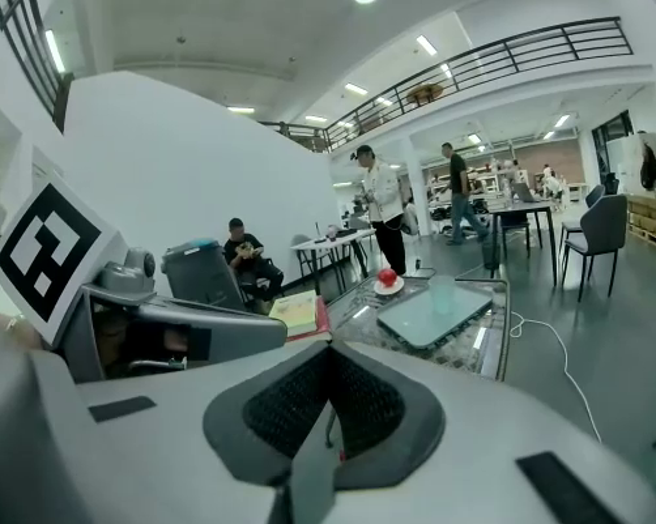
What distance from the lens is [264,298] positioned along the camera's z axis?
233.3cm

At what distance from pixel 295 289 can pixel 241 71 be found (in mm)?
5932

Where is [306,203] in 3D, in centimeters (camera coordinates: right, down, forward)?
(-37.3, -101.0, 329.2)

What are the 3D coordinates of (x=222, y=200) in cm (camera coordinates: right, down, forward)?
(-132.7, -75.5, 224.1)

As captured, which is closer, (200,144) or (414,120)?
(200,144)

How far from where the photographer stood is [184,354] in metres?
0.093

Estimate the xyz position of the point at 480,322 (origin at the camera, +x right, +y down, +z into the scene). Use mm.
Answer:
(415, 172, 458)

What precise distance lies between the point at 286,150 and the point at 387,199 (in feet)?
6.772

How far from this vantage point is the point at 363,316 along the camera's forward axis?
67.4 cm

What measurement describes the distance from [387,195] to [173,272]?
214.5 cm

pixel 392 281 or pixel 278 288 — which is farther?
pixel 278 288

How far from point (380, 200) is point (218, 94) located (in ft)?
21.228

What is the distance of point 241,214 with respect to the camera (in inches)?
95.73

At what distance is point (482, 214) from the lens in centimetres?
318.8

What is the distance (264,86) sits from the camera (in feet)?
15.212

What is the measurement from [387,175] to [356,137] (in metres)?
3.498

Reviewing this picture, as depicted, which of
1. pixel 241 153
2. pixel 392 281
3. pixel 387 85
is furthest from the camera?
pixel 387 85

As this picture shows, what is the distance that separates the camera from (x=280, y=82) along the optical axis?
458.5cm

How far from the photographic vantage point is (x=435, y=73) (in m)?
2.902

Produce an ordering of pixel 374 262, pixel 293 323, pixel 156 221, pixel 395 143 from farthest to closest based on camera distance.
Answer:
pixel 395 143
pixel 374 262
pixel 156 221
pixel 293 323

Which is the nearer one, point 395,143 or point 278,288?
point 278,288

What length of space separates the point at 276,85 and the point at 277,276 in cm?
614.6

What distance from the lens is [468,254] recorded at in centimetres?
252.2
